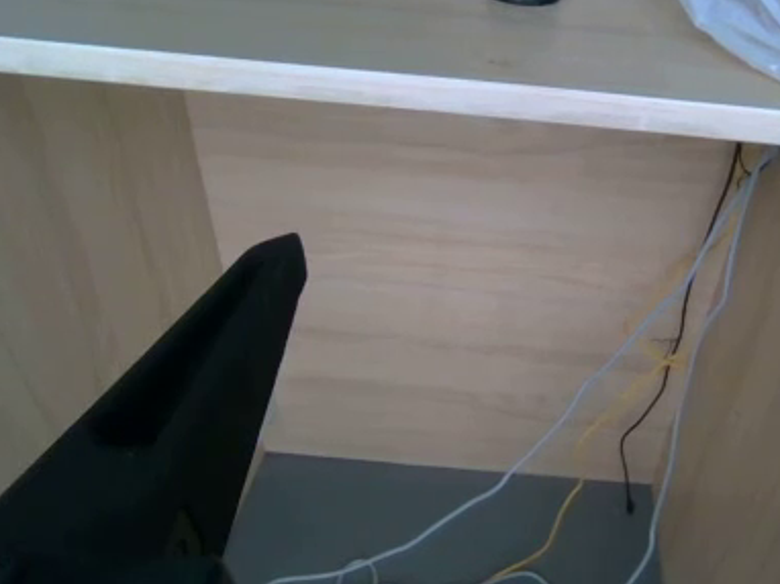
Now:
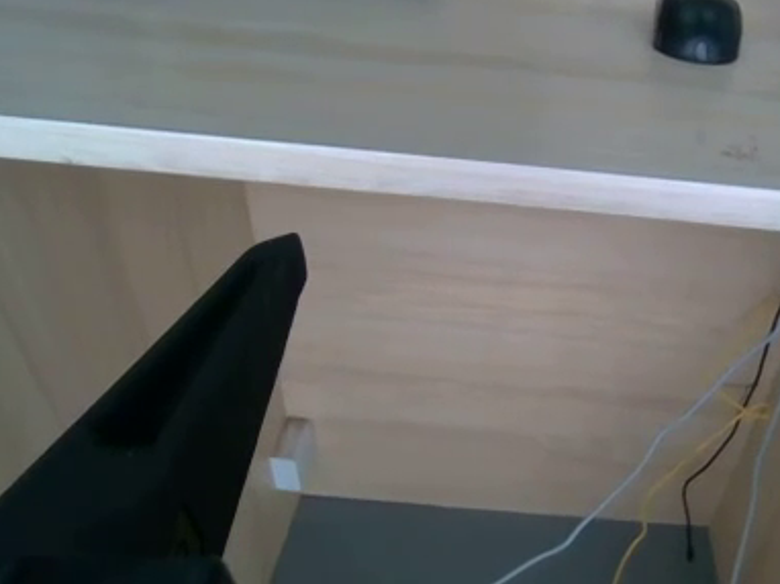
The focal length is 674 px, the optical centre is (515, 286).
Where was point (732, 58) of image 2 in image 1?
[552, 0]
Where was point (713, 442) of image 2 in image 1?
[645, 397]
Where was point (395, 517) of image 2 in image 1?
[350, 470]
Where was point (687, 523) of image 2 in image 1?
[625, 480]
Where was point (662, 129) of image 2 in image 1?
[453, 50]
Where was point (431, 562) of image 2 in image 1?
[382, 511]
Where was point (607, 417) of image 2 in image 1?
[544, 373]
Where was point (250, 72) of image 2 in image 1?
[122, 8]
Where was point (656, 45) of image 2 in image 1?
out of view
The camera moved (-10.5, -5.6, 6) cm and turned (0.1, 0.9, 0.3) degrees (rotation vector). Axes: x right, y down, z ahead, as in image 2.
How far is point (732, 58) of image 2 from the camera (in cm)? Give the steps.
Match in image 1: (552, 0)
Lens distortion: small
With the camera's turn undone = (552, 0) rotated by (-0.1, -0.9, -0.3) degrees = (540, 1)
Parallax in x = 540 - 732 = -192 px
Pixels from centre = 540 - 515 = 25 px
Depth = (focal length × move right - pixels from centre × move ahead) / parallax = (674 × (-10.5) - 25 × 6) / (-192) = (-7077 - 150) / (-192) = -7227 / (-192) = 37.6 cm
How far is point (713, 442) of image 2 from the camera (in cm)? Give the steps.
Match in image 1: (645, 397)
Lens distortion: small
With the camera's turn undone = (645, 397) rotated by (-0.1, -0.9, -0.3) degrees = (635, 397)
Parallax in x = 635 - 713 = -78 px
Pixels from centre = 635 - 515 = 120 px
Depth = (focal length × move right - pixels from centre × move ahead) / parallax = (674 × (-10.5) - 120 × 6) / (-78) = (-7077 - 720) / (-78) = -7797 / (-78) = 100.0 cm
